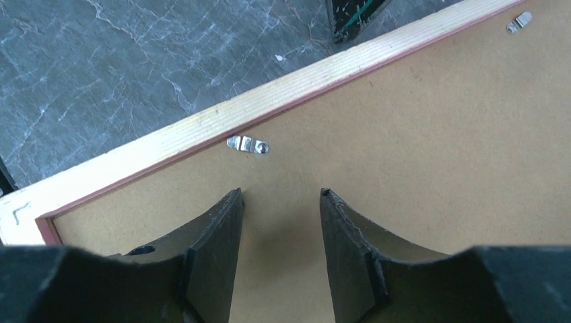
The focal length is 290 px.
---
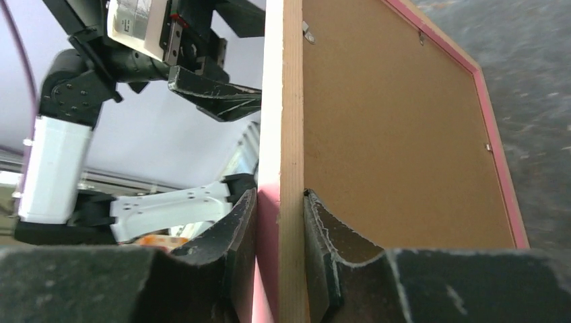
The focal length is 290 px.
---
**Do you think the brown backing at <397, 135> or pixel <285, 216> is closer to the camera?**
Pixel <285, 216>.

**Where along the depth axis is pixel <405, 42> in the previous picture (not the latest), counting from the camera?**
6.9 inches.

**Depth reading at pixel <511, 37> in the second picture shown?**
14.9 inches.

